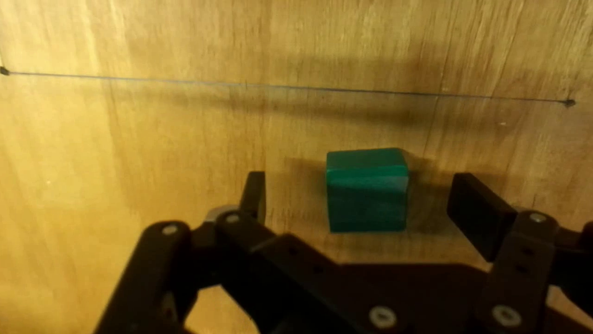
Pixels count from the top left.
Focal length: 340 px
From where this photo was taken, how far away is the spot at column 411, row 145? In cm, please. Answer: It's about 18.1 cm away.
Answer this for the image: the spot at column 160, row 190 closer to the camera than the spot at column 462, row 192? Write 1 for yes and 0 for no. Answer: 0
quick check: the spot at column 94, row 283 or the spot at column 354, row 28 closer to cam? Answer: The spot at column 354, row 28 is the nearer one.
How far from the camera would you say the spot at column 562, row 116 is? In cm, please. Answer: That's 16.8 cm.
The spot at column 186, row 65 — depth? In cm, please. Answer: Somewhere near 17.9 cm.
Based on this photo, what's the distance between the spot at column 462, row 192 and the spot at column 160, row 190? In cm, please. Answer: roughly 16.8 cm
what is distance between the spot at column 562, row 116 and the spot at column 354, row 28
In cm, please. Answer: Looks like 11.1 cm.
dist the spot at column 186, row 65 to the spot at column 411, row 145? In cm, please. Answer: It's about 12.7 cm.
